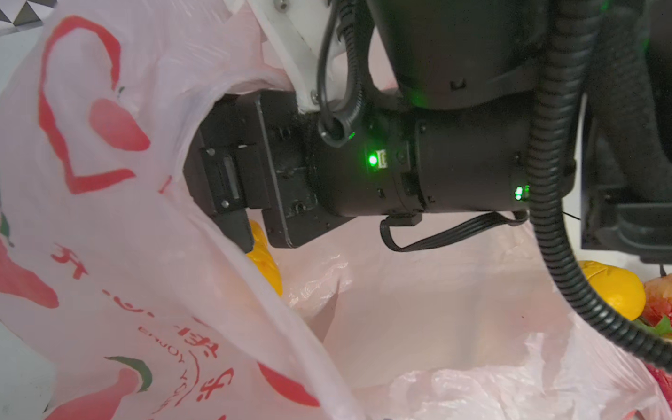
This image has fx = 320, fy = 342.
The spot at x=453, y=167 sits 11.9 cm from the camera.
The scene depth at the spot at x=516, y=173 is 10.9 cm.
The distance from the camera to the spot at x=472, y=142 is 11.3 cm.
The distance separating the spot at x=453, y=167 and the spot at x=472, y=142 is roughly 1.0 cm.
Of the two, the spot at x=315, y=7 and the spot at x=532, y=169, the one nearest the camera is the spot at x=532, y=169.
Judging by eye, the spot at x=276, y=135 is 14.2 cm from the camera.
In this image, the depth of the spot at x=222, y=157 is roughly 14.6 cm.
